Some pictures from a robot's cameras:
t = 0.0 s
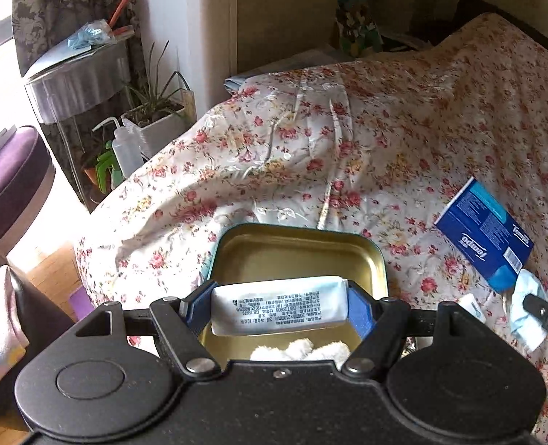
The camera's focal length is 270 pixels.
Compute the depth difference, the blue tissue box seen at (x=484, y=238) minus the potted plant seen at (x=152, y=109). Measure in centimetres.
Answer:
-25.9 centimetres
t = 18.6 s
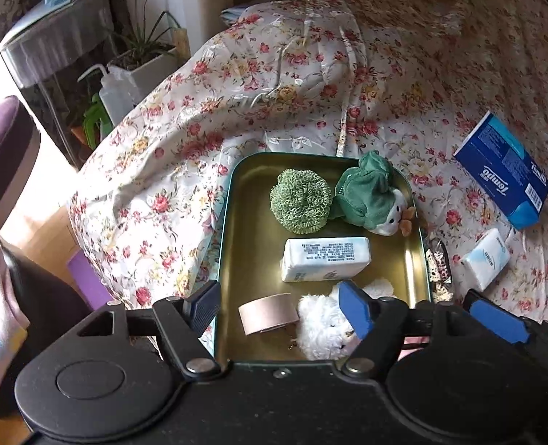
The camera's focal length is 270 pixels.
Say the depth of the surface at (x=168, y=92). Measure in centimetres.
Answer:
33.6 centimetres
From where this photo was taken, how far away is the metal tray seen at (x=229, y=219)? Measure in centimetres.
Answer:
26.9 centimetres
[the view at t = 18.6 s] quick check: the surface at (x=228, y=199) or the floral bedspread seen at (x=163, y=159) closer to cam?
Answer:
The surface at (x=228, y=199)
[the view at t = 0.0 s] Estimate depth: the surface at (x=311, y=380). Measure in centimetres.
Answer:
5.6 centimetres
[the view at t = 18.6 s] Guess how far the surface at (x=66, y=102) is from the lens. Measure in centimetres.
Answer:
66.3 centimetres
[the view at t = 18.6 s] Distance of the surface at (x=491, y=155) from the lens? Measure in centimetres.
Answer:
26.2 centimetres
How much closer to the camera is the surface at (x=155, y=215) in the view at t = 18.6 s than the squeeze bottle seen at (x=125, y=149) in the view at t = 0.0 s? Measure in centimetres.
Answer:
23.8 centimetres
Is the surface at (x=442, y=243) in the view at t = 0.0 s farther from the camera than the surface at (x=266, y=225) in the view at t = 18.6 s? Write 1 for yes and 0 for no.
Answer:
1
